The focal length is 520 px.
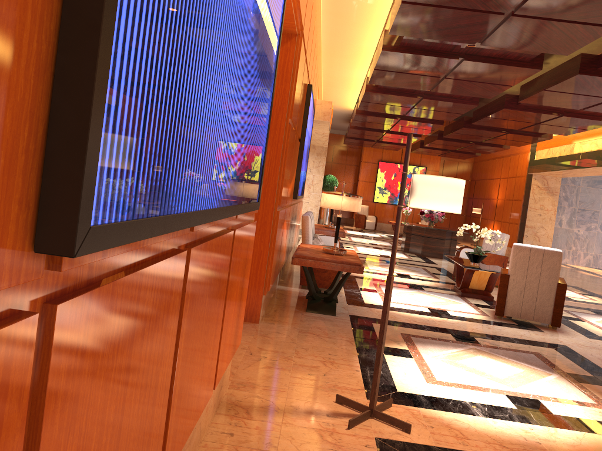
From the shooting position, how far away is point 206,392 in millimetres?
2177

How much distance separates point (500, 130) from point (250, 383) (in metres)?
11.1

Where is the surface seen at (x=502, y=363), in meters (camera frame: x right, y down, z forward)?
(1.73, 1.37, 4.48)

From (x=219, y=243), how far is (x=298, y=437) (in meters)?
1.25

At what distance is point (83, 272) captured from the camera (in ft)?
2.99

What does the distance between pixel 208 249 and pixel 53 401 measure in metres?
1.04

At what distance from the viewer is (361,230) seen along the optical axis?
20.2 m

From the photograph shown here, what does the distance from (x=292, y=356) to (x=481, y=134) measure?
10.9 metres

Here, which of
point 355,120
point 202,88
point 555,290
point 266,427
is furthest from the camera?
point 355,120

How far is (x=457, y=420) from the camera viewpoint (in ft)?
10.3

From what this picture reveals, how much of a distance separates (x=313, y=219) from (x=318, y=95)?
5243mm

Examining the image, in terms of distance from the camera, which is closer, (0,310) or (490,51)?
(0,310)

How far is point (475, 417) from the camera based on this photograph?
3.23 m

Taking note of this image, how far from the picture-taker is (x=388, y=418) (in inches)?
116

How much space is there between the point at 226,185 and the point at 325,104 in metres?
9.33

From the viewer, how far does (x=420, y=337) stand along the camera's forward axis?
502 cm

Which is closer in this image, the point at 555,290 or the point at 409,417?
the point at 409,417

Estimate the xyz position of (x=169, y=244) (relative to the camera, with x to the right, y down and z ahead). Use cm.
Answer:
(-36, 11, 142)

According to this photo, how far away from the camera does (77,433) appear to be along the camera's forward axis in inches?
36.3

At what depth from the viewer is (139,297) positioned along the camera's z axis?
1.16 meters

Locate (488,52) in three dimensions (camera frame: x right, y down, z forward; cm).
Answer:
(247, -201, 686)

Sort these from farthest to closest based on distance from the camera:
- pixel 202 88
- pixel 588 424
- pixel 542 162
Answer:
pixel 542 162, pixel 588 424, pixel 202 88

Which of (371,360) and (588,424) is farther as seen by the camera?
(371,360)
